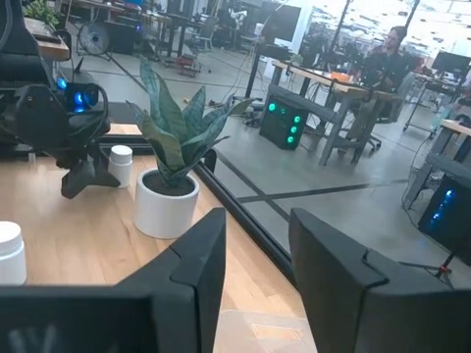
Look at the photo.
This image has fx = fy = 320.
Should the end effector go left or right so it's aligned with the white bottle seen at (2, 245)?
=> Left, I think.
Along the gripper's pointing direction, how far is the fingertip plane from the white bottle seen at (2, 245) (cm)?
=> Roughly 17.5 centimeters.
